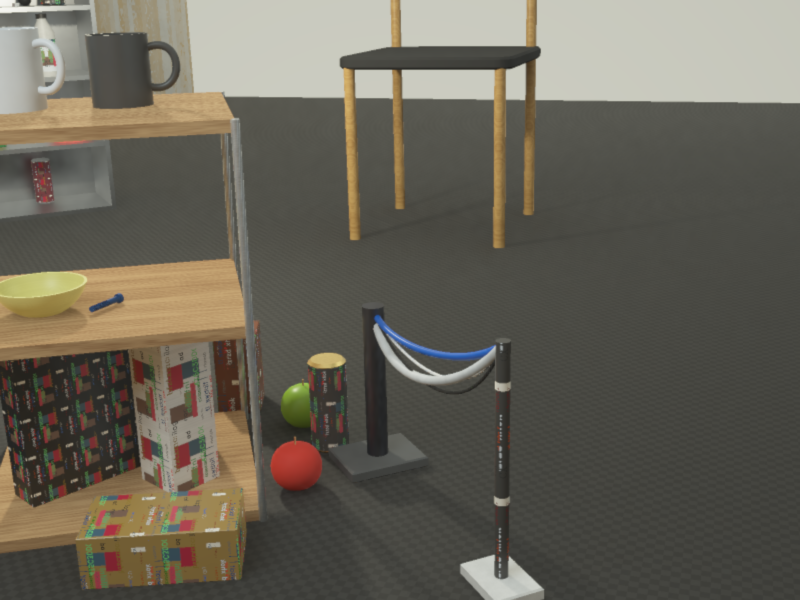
Operator: What's the range from the camera to the bolt seen at (108, 302)? A rough figure will do. Say it as you would aloud.
Robot: four feet
Operator: Quick sanity check: the mug seen at (125, 69) more than 9.7 feet out from the camera? Reply YES or NO.
Robot: NO
Operator: What's the depth of the box seen at (175, 415) in this frame? A rough figure will do. Say it as you would aloud.
Robot: four feet
Operator: How far into the scene is the spot at (171, 382), counting from the camera? A rough figure will do. Say it as you would aloud.
Robot: four feet
Operator: At what distance from the camera does the bowl seen at (41, 288) appear? A rough figure will do. Say it as you would aloud.
Robot: four feet
Operator: is the spot at (343, 324) further away than 4 feet from cam
Reply YES or NO.
Robot: YES
Operator: I want to know how far the spot at (192, 530) is from the camera. A rough figure will do. Say it as you would aloud.
Robot: four feet
Operator: Give me the depth of the spot at (752, 421). A rough figure will do. Say it as you would aloud.
Robot: five feet
